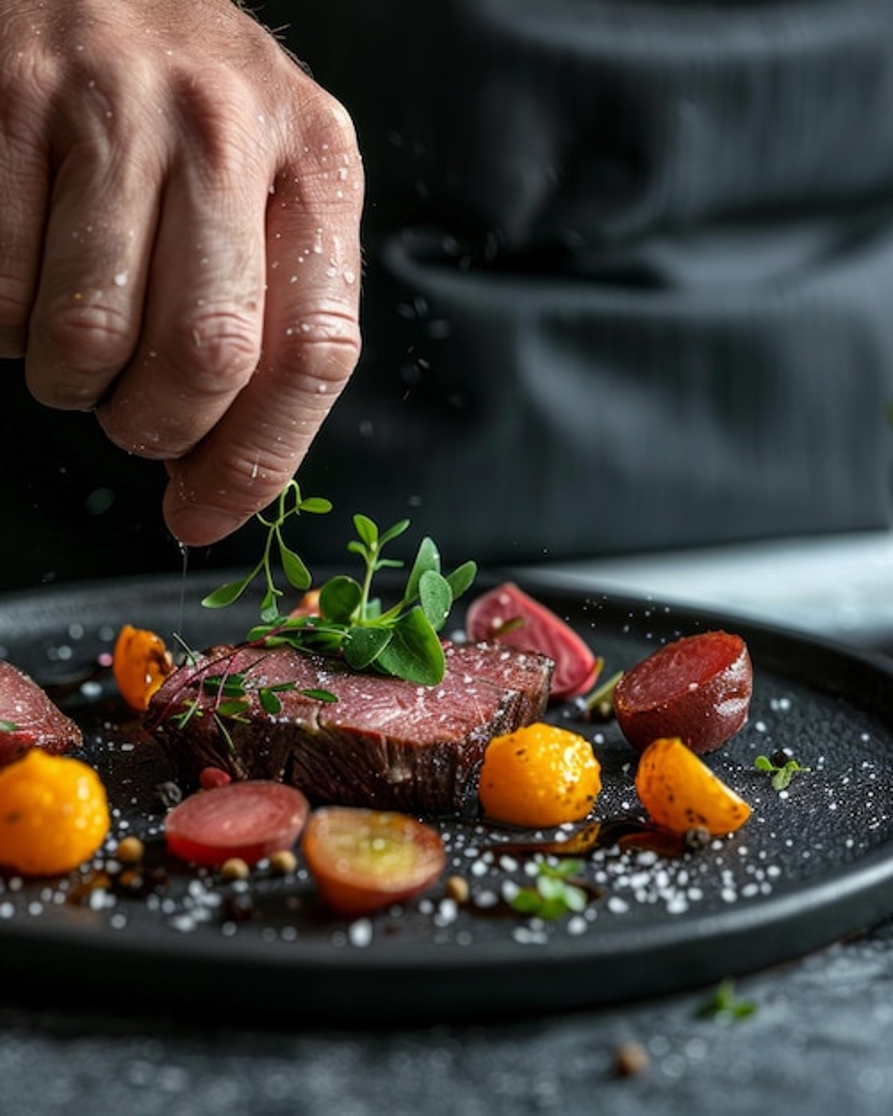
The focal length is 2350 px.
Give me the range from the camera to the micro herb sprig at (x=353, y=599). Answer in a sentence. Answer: From where the picture was taken, the micro herb sprig at (x=353, y=599) is about 0.551 m away.
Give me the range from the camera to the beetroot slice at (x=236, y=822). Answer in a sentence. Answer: From where the picture was taken, the beetroot slice at (x=236, y=822) is about 0.479 m away.
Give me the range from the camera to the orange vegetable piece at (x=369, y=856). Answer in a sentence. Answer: From where the picture was taken, the orange vegetable piece at (x=369, y=856) is about 0.458 m away.
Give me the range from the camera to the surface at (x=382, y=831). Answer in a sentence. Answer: From where the picture was taken, the surface at (x=382, y=831) is about 0.467 m away.
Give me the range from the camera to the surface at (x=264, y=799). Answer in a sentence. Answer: From where the picture was taken, the surface at (x=264, y=799) is about 0.487 m away.
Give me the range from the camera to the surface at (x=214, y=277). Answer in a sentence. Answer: From where the picture was taken, the surface at (x=214, y=277) is about 0.473 m away.
